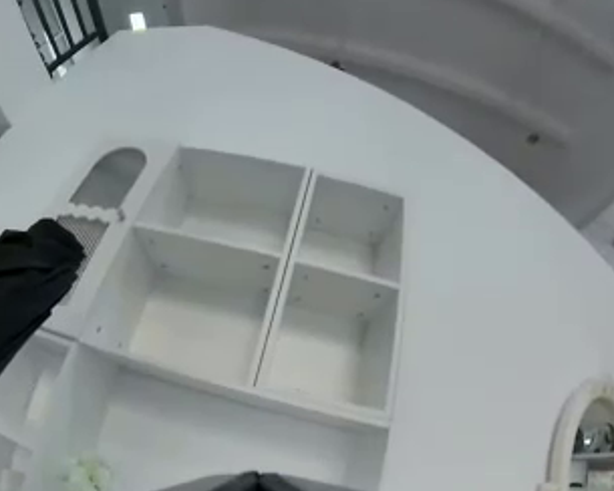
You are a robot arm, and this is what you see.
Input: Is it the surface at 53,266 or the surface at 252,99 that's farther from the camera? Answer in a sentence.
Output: The surface at 252,99, it's more distant.
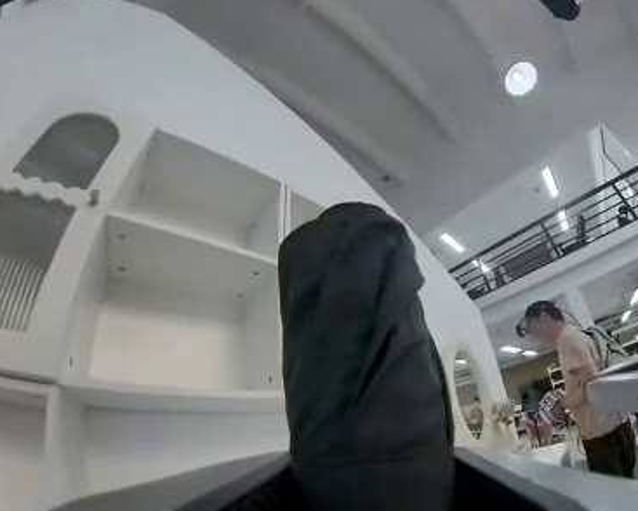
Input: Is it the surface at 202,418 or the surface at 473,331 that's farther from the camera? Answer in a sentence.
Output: The surface at 473,331, it's more distant.
